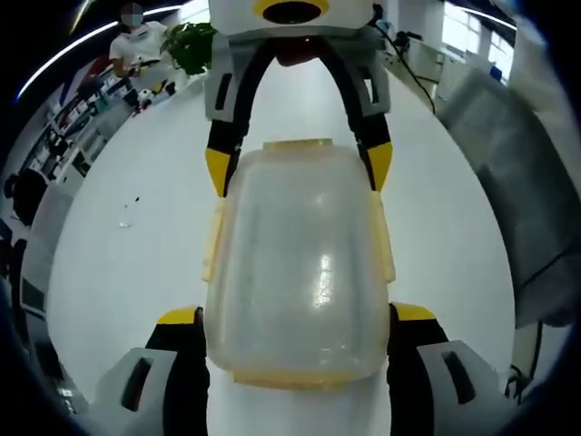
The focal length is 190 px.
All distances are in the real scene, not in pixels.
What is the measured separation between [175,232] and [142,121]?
61.3 cm

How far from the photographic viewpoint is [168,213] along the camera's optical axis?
0.230 metres

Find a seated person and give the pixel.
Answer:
[137,41]

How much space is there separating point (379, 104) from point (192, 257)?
0.229 meters

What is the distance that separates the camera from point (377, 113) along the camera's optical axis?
111mm

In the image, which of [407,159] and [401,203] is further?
[407,159]

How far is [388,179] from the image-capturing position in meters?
0.220

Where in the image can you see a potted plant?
(192, 44)

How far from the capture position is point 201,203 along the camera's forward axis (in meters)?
0.231

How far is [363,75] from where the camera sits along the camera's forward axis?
0.312ft

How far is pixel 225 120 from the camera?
0.376 ft

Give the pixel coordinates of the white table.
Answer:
[128, 272]

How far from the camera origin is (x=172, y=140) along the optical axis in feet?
1.085

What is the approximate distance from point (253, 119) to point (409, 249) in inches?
12.76

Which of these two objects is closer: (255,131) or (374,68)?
(374,68)

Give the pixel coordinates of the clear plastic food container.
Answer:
(300, 263)

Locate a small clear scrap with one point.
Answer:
(125, 218)

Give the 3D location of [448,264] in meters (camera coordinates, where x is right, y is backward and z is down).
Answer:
(0.169, -0.158, 0.051)

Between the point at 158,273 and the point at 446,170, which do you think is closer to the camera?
the point at 158,273

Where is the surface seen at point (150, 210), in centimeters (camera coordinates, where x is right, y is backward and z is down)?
(-22.6, -23.8, -1.3)

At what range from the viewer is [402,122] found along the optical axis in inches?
11.12

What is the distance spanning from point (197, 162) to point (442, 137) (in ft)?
1.441
